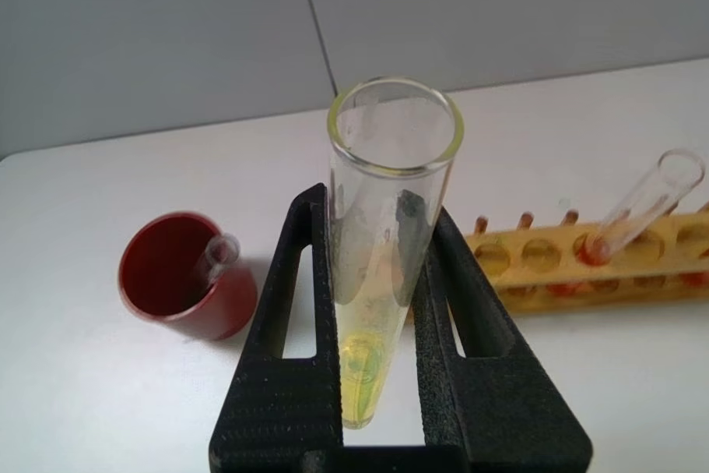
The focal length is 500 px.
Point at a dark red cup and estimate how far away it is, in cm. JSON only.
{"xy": [162, 254], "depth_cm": 39.6}
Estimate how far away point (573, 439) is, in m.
0.068
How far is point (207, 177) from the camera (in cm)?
49.8
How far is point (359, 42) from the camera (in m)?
0.421
